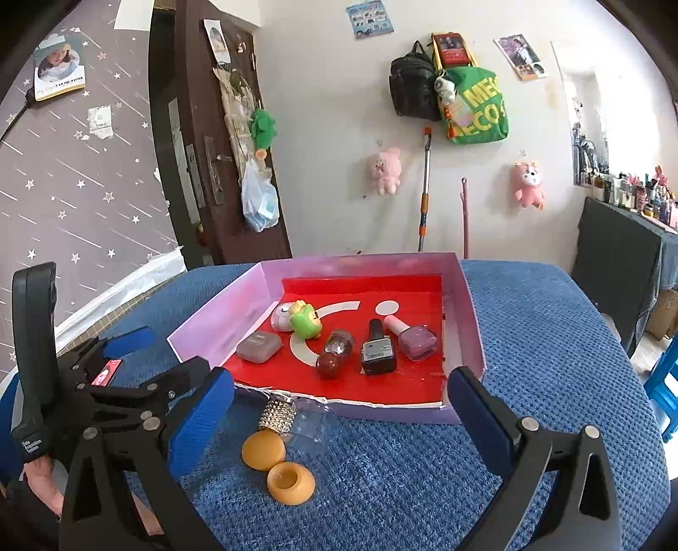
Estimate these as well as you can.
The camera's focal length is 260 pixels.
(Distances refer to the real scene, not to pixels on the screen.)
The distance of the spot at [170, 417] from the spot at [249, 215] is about 102 centimetres.
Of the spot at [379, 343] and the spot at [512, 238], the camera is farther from the spot at [512, 238].
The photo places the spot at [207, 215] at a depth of 79 centimetres.
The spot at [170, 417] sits 7 centimetres from the camera.
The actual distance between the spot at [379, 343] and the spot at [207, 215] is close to 80 centimetres.
